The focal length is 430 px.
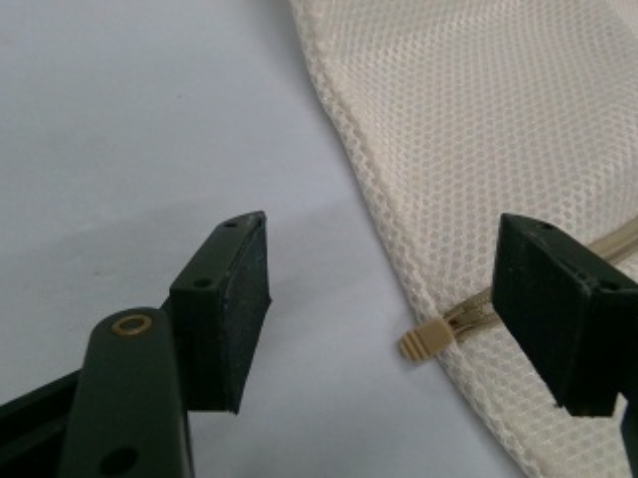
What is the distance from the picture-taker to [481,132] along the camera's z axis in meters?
0.187

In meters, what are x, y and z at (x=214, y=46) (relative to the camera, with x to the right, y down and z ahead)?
(-0.041, -0.077, 0.174)

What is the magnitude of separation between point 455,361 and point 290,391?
2.32 inches

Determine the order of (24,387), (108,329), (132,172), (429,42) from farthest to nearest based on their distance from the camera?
(429,42)
(132,172)
(24,387)
(108,329)

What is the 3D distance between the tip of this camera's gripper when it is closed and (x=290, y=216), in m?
0.054

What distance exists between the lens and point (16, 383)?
0.395 feet

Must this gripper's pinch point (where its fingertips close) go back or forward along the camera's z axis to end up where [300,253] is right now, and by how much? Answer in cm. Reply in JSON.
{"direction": "forward", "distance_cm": 4.2}

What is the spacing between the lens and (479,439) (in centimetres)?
14.7

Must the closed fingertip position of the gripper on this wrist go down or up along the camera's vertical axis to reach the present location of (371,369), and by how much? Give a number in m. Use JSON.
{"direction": "down", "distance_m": 0.042}

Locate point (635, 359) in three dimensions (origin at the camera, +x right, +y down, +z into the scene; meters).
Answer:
(0.053, 0.020, 0.070)

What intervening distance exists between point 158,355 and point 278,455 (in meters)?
0.083

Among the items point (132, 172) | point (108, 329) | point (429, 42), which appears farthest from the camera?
point (429, 42)

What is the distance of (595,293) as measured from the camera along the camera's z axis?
6.9 cm

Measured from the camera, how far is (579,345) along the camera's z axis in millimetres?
72

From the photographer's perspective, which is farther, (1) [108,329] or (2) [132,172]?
(2) [132,172]

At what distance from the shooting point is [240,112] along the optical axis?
0.545ft

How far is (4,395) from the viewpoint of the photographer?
119 millimetres

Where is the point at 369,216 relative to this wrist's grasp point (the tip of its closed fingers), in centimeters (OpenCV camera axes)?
(0.5, -1.1, 5.5)

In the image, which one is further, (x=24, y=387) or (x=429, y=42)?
(x=429, y=42)

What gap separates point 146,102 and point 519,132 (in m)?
0.156

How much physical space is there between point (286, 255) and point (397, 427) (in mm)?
68

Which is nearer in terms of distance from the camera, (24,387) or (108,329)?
(108,329)

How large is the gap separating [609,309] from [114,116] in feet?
0.510

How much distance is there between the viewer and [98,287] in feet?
0.437

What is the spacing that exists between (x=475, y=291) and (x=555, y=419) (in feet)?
0.171

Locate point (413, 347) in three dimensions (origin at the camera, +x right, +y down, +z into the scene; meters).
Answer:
(0.033, 0.038, 0.150)

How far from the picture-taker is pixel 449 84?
0.193m
